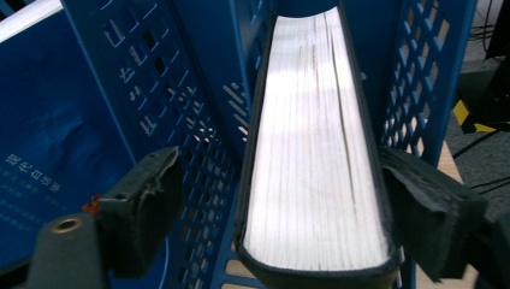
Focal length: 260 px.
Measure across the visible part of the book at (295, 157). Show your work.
Real size ≈ 4.0 cm
Edge pixels: (244, 165), (375, 145)
Size in pixels = √((375 − 244)² + (165 − 145)²) = 133 px
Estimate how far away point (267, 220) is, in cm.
7.3
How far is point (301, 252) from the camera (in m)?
0.062
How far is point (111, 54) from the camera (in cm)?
14.5
